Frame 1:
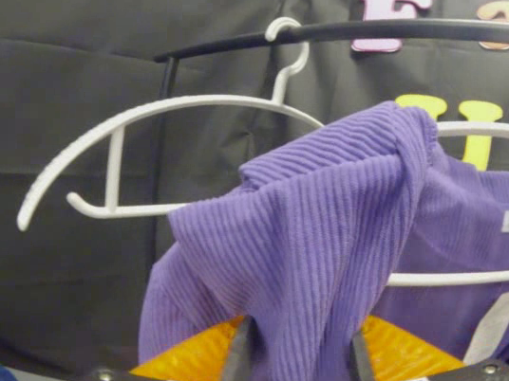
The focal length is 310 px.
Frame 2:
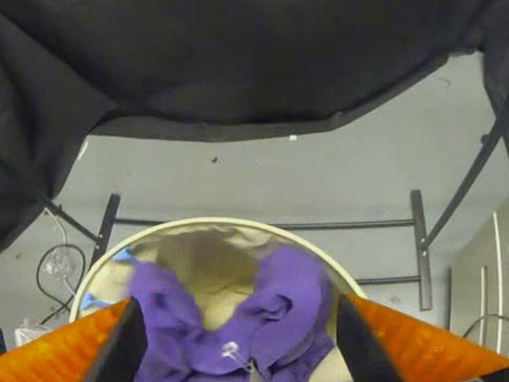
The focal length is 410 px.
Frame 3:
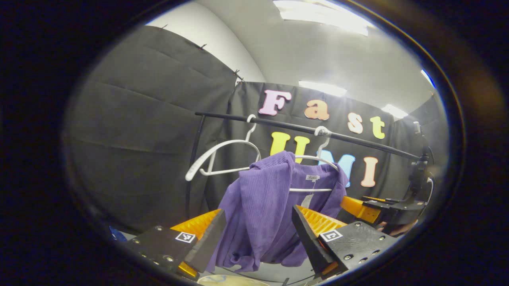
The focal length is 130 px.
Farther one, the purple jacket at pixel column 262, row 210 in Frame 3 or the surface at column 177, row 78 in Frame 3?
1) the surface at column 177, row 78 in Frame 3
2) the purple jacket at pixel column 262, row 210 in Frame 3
1) the surface at column 177, row 78 in Frame 3
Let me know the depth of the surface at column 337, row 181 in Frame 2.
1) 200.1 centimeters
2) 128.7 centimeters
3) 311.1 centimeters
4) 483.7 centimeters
2) 128.7 centimeters
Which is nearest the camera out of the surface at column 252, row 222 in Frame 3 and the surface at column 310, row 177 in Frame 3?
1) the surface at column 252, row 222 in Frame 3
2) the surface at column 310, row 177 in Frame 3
1) the surface at column 252, row 222 in Frame 3
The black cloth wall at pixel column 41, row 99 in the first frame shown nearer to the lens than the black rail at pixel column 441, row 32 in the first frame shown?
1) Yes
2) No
2) No
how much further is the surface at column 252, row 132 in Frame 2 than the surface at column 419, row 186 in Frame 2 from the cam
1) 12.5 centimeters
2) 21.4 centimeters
2) 21.4 centimeters
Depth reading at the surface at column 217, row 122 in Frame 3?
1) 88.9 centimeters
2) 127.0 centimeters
2) 127.0 centimeters
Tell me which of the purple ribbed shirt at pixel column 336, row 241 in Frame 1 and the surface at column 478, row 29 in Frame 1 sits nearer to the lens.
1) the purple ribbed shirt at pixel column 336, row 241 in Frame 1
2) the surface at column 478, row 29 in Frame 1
1) the purple ribbed shirt at pixel column 336, row 241 in Frame 1
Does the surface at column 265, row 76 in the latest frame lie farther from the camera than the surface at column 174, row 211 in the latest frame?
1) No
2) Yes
2) Yes
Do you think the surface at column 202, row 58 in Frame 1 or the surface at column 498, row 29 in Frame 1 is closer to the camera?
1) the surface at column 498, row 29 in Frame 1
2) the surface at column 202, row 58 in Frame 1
1) the surface at column 498, row 29 in Frame 1
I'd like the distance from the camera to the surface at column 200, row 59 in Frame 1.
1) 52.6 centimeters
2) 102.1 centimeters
2) 102.1 centimeters
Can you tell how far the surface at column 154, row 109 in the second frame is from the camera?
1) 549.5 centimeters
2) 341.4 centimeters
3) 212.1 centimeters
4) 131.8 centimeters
4) 131.8 centimeters
